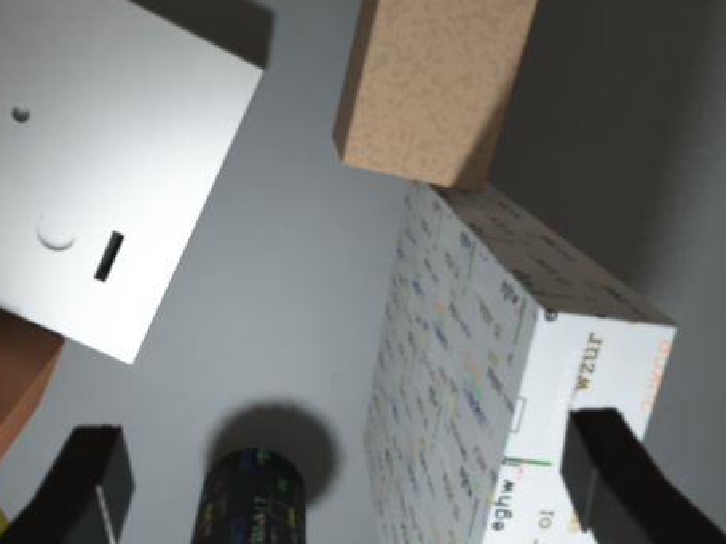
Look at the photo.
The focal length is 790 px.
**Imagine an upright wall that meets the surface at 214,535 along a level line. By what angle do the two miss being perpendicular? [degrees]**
90

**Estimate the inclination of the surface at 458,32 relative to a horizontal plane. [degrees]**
0

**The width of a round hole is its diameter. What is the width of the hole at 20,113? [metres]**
0.009

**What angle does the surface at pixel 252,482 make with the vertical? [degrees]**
0

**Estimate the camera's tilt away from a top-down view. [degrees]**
17

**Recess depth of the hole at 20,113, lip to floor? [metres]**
0.007

